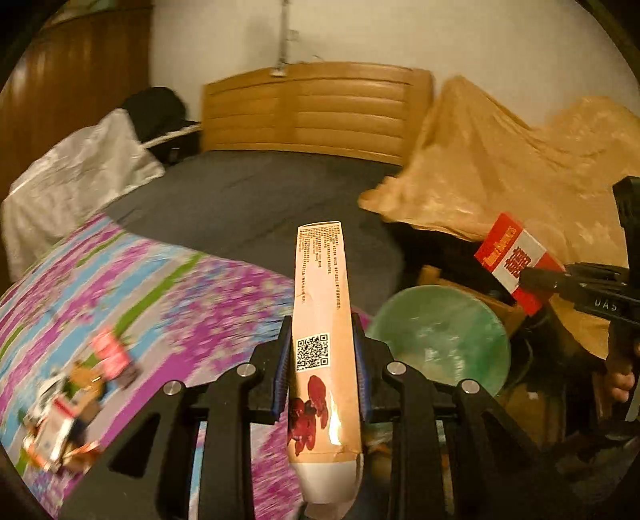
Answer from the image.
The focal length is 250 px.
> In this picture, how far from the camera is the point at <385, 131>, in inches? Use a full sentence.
The point at <385, 131> appears at a camera distance of 41.1 inches.
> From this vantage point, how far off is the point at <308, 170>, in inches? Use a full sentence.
The camera is separated from the point at <308, 170> by 41.8 inches.
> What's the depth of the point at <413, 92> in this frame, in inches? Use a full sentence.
From the lens, the point at <413, 92> is about 35.1 inches away.
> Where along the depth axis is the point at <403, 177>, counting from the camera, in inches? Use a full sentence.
The camera's distance to the point at <403, 177> comes out to 24.8 inches.
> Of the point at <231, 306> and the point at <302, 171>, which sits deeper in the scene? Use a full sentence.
Of the point at <231, 306> and the point at <302, 171>, the more remote from the camera is the point at <302, 171>.
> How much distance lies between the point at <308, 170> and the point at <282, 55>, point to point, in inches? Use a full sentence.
The segment joining the point at <308, 170> and the point at <282, 55> has a length of 31.2 inches.
